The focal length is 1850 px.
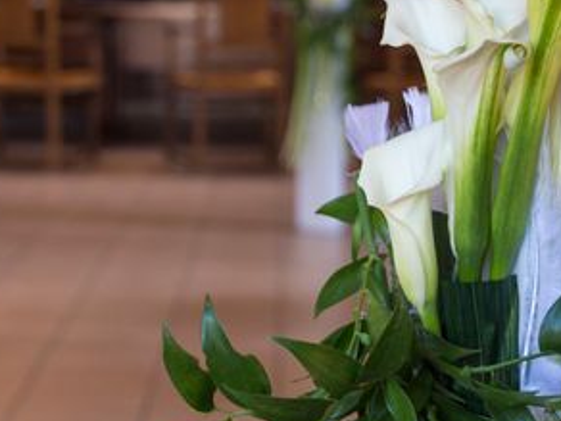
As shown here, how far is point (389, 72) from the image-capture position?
971cm

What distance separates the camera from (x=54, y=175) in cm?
914

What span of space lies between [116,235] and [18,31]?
229 centimetres

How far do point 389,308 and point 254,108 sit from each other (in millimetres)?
9510

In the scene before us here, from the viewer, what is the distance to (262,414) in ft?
3.46

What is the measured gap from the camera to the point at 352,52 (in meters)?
7.70

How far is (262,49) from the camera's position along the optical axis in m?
9.50

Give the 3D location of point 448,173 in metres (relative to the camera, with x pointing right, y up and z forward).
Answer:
(0.10, 0.02, 1.09)

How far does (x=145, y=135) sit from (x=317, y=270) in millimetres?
4213

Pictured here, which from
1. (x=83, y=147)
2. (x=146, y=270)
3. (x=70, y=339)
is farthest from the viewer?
(x=83, y=147)

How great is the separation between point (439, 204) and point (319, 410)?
0.50 feet

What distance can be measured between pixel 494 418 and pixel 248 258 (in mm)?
5867

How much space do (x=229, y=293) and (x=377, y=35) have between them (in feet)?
12.0

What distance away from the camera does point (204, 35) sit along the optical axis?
9372 millimetres

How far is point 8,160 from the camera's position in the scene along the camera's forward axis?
9.59 meters

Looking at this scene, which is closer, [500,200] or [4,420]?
[500,200]

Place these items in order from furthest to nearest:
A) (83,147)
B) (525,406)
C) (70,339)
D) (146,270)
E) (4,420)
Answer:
(83,147) → (146,270) → (70,339) → (4,420) → (525,406)

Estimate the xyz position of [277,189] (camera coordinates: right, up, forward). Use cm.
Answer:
(-1, 10, 885)

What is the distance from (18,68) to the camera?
380 inches

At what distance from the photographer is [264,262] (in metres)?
6.82

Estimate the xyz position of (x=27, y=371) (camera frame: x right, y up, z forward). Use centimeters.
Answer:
(-68, -44, 499)

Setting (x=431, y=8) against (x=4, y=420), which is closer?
(x=431, y=8)

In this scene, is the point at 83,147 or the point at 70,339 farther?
the point at 83,147
